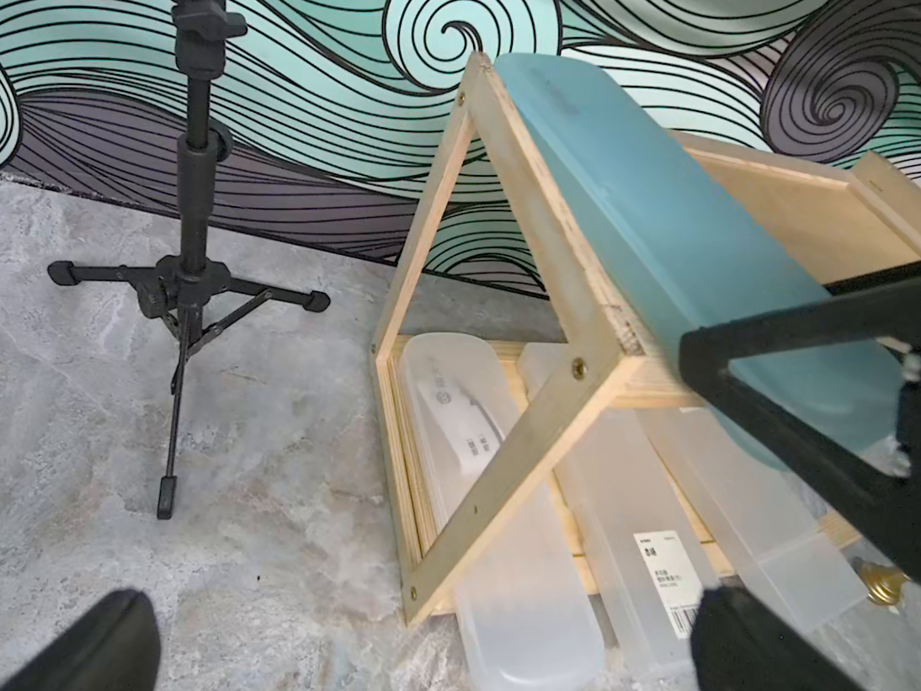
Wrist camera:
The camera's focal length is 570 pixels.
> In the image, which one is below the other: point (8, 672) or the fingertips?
point (8, 672)
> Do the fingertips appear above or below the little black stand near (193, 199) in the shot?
below
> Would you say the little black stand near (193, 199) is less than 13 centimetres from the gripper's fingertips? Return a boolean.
false
